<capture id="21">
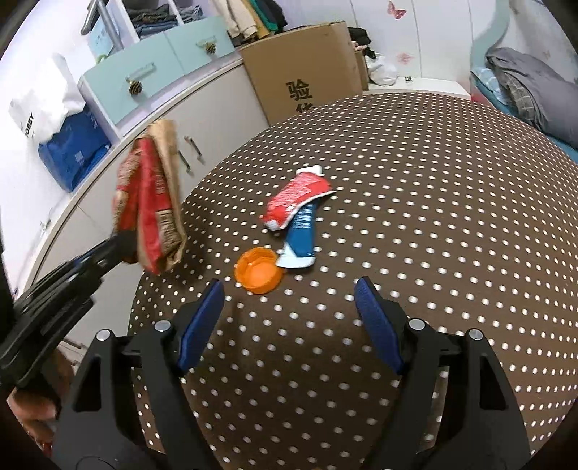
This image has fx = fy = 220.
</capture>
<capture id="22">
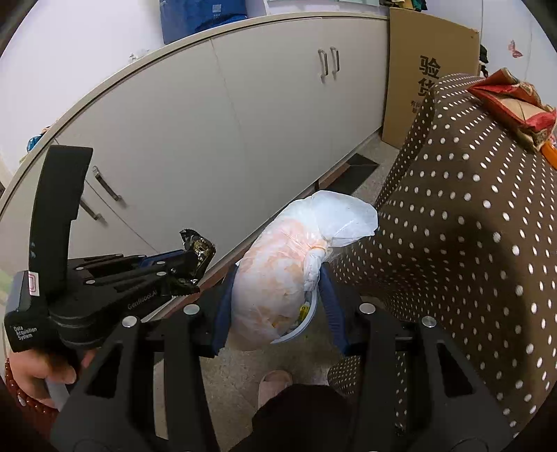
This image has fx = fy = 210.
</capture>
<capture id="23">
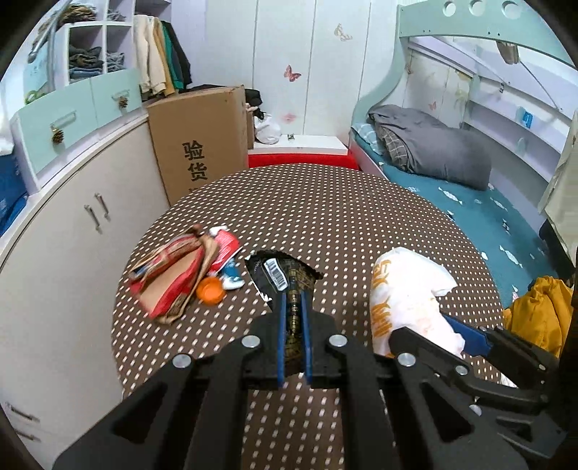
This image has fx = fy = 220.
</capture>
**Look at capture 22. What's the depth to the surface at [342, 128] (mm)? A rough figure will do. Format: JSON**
{"result_mm": 864}

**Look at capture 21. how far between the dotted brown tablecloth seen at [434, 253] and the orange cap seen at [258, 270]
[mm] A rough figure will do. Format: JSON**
{"result_mm": 118}

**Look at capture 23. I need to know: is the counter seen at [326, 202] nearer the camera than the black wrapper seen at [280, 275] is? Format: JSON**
{"result": false}

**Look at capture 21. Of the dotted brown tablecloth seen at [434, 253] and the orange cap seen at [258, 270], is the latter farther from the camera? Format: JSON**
{"result": true}

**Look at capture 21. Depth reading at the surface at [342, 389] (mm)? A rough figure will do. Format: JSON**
{"result_mm": 90}

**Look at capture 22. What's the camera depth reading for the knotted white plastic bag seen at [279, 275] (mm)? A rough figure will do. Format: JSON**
{"result_mm": 103}

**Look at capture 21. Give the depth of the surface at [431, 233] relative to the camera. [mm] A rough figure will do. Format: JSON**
{"result_mm": 131}

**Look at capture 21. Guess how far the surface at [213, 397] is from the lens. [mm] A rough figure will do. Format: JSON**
{"result_mm": 102}

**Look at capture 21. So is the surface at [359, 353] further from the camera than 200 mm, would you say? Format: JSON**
{"result": false}

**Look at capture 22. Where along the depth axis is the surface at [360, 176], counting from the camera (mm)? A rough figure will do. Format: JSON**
{"result_mm": 1023}

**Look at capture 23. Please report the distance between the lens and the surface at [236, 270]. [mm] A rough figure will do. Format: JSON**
{"result_mm": 252}

